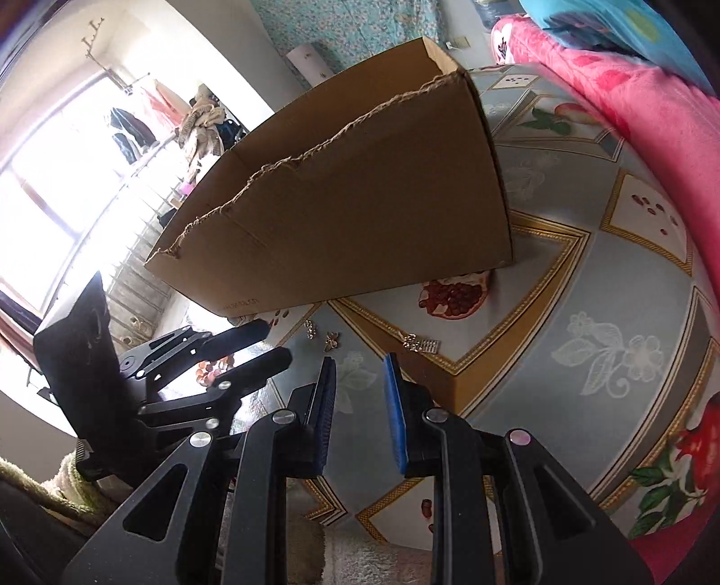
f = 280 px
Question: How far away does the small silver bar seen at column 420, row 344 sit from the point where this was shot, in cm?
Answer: around 15.6 cm

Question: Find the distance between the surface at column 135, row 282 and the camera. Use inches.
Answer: around 73.2 in

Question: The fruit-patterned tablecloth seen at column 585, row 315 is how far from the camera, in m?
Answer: around 0.103 m

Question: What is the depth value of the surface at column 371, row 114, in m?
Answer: around 0.086 m

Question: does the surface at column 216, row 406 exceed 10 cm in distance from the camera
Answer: yes

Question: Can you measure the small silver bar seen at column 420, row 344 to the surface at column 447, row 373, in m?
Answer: around 0.025 m

